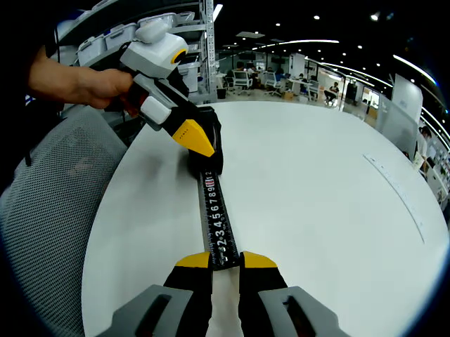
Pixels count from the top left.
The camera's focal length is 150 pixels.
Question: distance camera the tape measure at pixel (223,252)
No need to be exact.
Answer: 0.11m

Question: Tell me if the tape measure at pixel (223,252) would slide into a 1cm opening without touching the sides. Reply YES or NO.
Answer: NO

